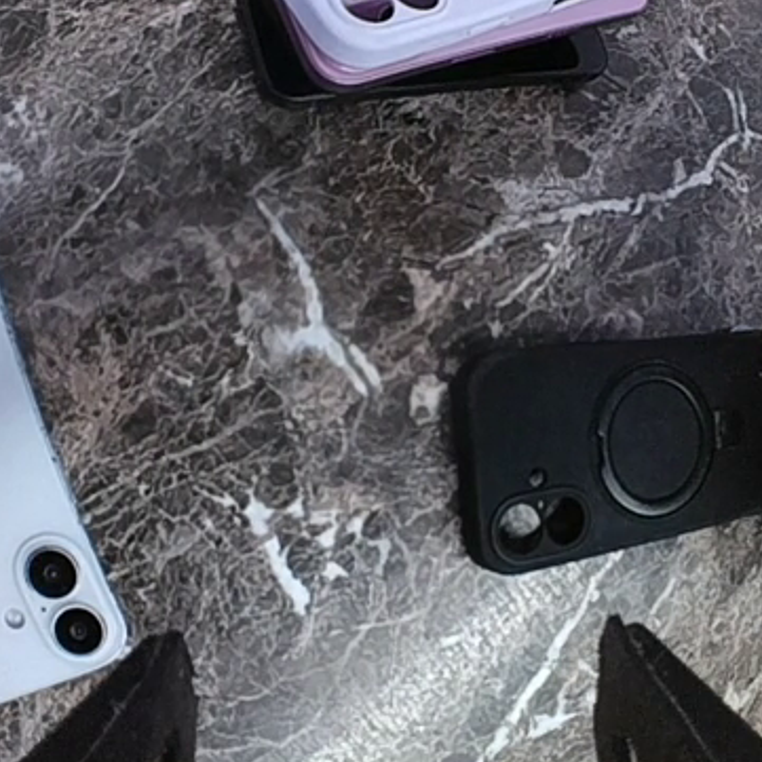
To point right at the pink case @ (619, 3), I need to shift 8.6 cm to the right and 8.3 cm up.
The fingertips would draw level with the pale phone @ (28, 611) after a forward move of 5.7 cm.
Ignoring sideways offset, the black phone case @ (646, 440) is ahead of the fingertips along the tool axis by 14.2 cm.
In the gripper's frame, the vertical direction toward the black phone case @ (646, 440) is down.
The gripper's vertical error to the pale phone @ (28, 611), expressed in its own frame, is 6.5 cm down.
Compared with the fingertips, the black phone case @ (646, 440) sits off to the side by 9.4 cm to the right.
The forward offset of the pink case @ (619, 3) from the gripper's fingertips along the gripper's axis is 20.6 cm.
